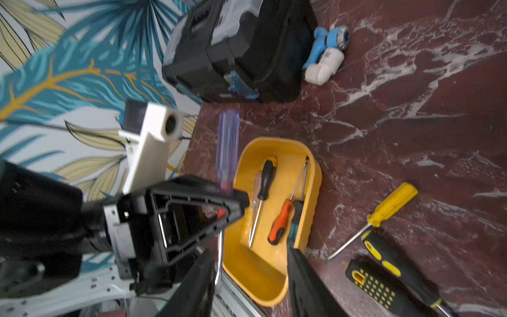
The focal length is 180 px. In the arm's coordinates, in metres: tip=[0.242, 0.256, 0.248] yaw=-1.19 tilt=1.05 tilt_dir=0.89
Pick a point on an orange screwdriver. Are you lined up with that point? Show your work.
Orange screwdriver: pixel (278, 226)
Spot straight below the gripper: (355, 245)
Offset right in the image ≈ -0.113 m
Offset up in the image ≈ 0.026 m
Image right, in the arm's axes = (cos(yaw), sin(yaw)) = (cos(-1.19), sin(-1.19)) = (0.372, -0.928)
Image up, in the arm's axes = (-sin(yaw), cos(yaw)) = (0.928, 0.372)
Move = offset right · image right + offset up · image up = -0.113 · (0.372, -0.928) + 0.026 · (0.928, 0.372) = (-0.018, 0.115) m
New position = tip + move = (0.242, 0.256) + (-0.018, 0.115) = (0.224, 0.371) m
Distance to move = √((-0.018)² + 0.115²) = 0.116 m
Lined up (within 0.02 m)? 0.116 ≥ 0.02, so no
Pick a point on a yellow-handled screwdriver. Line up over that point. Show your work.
Yellow-handled screwdriver: pixel (405, 192)
Spot straight below the gripper: (355, 245)
Offset right in the image ≈ 0.074 m
Offset up in the image ≈ 0.061 m
Image right, in the arm's axes = (cos(yaw), sin(yaw)) = (cos(-1.19), sin(-1.19)) = (0.372, -0.928)
Image up, in the arm's axes = (-sin(yaw), cos(yaw)) = (0.928, 0.372)
Move = offset right · image right + offset up · image up = 0.074 · (0.372, -0.928) + 0.061 · (0.928, 0.372) = (0.084, -0.046) m
New position = tip + move = (0.242, 0.256) + (0.084, -0.046) = (0.326, 0.210) m
Distance to move = √(0.084² + (-0.046)²) = 0.096 m
Already lined up (within 0.02 m)? 0.096 ≥ 0.02, so no
